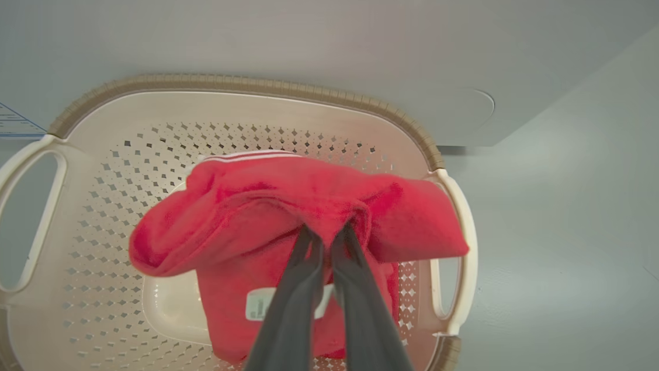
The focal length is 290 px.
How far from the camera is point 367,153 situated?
7.64 inches

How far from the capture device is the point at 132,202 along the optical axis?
23.7 cm

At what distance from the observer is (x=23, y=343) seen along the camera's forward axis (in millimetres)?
160

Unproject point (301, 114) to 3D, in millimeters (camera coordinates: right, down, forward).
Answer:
(-18, -45, 184)

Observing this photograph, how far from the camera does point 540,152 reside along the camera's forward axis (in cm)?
39.0

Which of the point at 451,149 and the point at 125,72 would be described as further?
the point at 451,149

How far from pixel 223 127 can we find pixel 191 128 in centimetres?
2.7

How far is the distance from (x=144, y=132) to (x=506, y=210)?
394 millimetres

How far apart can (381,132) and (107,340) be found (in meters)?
0.25

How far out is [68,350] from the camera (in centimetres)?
17.8

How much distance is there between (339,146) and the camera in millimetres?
200

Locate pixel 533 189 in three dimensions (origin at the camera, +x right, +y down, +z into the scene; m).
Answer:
(0.267, 0.005, 0.373)

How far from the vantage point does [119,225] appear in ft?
0.75

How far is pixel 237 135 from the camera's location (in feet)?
0.73

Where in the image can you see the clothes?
(242, 213)

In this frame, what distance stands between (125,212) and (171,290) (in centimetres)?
7.8

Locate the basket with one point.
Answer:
[125, 143]

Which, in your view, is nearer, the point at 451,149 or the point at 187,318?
the point at 187,318
